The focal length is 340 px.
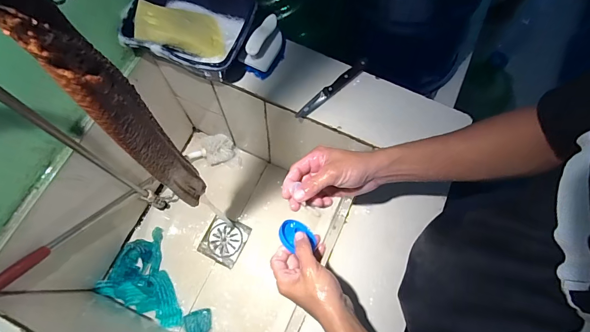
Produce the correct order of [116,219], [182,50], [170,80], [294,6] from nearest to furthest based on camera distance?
[182,50] < [294,6] < [170,80] < [116,219]

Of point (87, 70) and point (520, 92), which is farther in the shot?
point (520, 92)

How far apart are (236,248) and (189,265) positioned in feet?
0.41

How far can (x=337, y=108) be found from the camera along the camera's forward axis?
2.033ft

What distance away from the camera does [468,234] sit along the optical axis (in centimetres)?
37.4

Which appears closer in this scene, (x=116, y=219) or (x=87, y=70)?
(x=87, y=70)

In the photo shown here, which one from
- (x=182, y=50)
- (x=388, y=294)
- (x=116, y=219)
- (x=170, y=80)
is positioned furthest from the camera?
(x=116, y=219)

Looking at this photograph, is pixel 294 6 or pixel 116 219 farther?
pixel 116 219

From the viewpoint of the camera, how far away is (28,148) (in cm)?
52.4

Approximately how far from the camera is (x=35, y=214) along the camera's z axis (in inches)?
27.59

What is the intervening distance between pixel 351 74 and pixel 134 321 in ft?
2.48

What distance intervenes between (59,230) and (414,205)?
2.339 feet

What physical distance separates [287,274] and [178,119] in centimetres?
65.3

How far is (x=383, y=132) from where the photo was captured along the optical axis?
0.62 m

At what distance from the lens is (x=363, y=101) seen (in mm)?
627

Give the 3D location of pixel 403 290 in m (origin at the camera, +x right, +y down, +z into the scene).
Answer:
(0.143, 0.165, 0.456)

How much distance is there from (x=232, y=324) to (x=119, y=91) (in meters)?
0.71

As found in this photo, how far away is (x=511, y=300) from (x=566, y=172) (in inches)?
4.08

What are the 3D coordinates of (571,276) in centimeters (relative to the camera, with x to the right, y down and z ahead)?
(16.9, 6.8, 21.0)

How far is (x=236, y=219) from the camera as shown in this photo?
3.000 feet

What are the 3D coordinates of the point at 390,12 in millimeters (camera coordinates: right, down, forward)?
(166, -267, 597)

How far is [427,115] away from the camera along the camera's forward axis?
623 millimetres

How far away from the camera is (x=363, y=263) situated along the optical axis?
0.54 m
